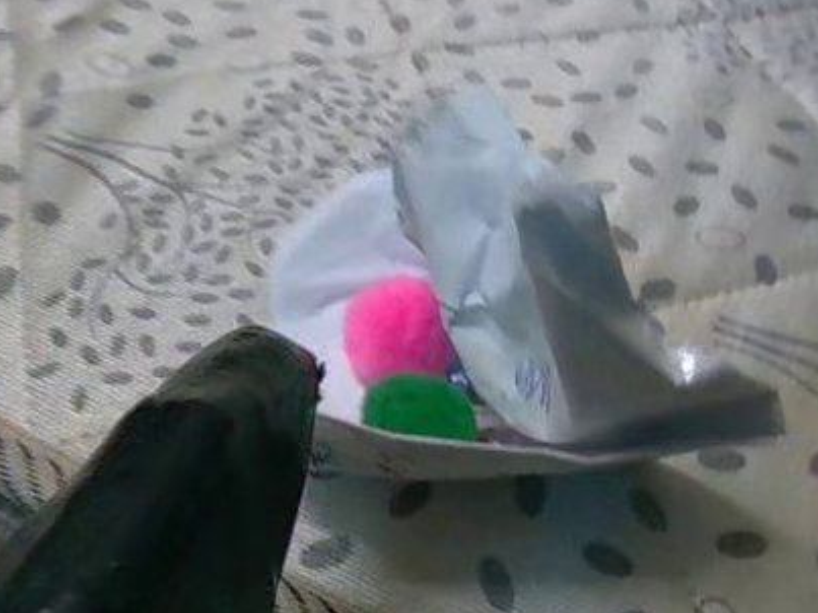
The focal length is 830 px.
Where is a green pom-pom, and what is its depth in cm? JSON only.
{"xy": [415, 404], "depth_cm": 13.9}
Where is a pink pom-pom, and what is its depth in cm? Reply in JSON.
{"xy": [396, 333], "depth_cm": 15.0}
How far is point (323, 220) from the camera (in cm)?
17.7
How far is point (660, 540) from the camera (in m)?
0.141
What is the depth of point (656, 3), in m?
0.252
